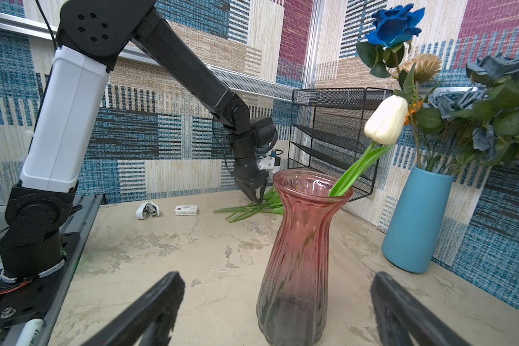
Counting sideways only, which of the blue vase located at (415, 225) or the dark vase located at (293, 294) sits farther from the left side of the frame?
the blue vase
Is the dark vase located at (293, 294)'s center x pixel coordinate greater than the white tulip located at (384, 124)'s?
no
If the photo is revealed on screen with a downward wipe, which of the blue vase located at (415, 225) or the white tulip located at (384, 124) shows up first?
the white tulip
Reading the image line by line, starting at the top like a page of text, which of the white tulip located at (384, 124) or the blue vase located at (415, 225) comes later?
the blue vase
